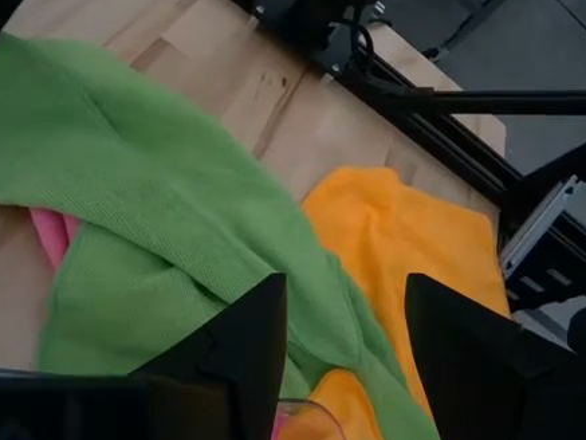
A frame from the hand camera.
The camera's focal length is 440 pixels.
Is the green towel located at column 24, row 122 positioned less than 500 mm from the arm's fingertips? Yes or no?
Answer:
yes
